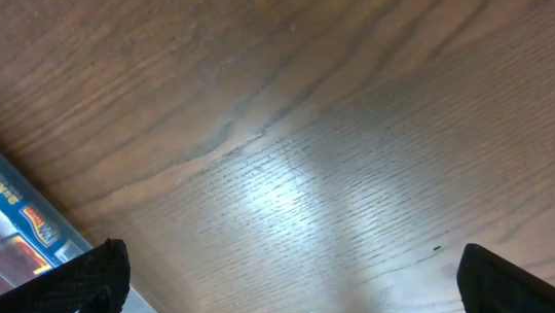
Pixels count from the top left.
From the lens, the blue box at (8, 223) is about 0.248 m away.
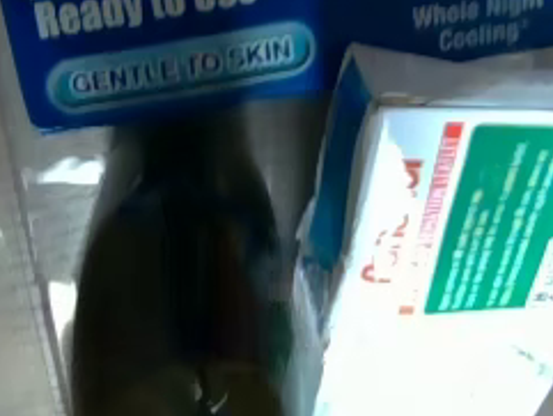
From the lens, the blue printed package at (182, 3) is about 0.118 m away.
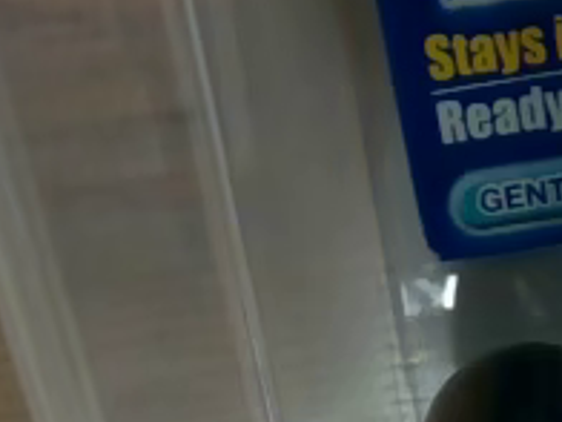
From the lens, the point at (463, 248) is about 0.126 m away.
